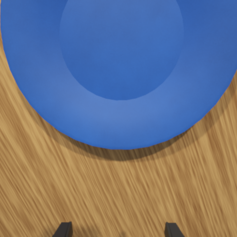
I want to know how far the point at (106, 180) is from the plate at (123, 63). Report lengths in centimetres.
About 11.2 centimetres, straight-line.

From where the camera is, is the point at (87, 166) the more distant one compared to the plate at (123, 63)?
Yep

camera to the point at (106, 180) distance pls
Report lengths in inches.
Around 7.4 inches.

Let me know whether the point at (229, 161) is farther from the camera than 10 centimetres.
Yep

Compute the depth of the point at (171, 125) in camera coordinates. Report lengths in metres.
That's 0.151 metres.

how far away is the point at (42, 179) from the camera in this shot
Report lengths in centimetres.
Depth: 19.4 centimetres.

